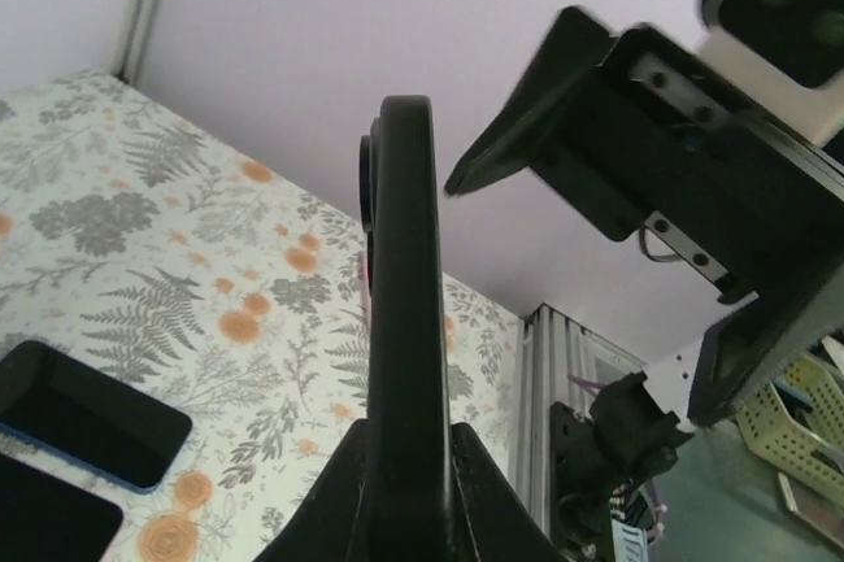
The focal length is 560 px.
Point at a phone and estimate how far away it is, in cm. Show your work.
Position in the image: (51, 400)
Opposite edges: (57, 453), (97, 372)
Apparent size = √((97 - 57)² + (453 - 372)²) = 90 px
Actual size ≈ 6.7 cm
Depth = focal length · actual size / apparent size = 560 · 6.7 / 90 = 41.7 cm
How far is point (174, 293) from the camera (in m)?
0.551
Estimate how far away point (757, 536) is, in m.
0.703
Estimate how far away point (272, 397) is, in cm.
51.6
